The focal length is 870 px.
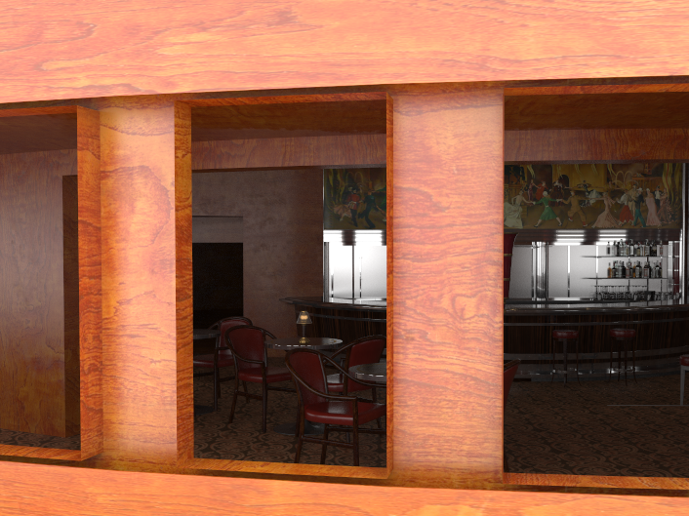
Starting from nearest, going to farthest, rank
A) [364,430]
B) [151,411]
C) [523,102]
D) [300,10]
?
[300,10] → [151,411] → [523,102] → [364,430]

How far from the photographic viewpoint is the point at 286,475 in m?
3.46

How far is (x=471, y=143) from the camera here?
3.30m

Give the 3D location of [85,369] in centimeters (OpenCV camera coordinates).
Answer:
(-106, 45, 355)

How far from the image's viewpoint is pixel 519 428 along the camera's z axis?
704 cm

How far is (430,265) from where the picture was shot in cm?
333

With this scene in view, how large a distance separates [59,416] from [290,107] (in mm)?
3516

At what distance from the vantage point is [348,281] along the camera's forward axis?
50.8 feet

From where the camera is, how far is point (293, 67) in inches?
127

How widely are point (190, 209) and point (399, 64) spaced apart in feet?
3.43

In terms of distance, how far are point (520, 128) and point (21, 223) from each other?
4.03 m

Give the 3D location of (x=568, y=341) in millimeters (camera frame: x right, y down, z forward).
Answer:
(3196, 1197, 12268)

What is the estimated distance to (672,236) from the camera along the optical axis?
15.0 metres

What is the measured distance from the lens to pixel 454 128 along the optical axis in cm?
331

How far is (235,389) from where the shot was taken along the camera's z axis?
7.30m

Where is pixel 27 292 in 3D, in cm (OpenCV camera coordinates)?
(-254, 27, 698)

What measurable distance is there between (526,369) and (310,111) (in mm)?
8293

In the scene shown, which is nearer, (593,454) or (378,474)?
(378,474)

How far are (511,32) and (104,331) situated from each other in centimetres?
203

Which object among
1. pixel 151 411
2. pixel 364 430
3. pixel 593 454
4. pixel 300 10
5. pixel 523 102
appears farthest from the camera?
pixel 593 454

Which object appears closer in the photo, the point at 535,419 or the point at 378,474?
the point at 378,474

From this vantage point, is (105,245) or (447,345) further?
(105,245)

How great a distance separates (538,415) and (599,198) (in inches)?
327
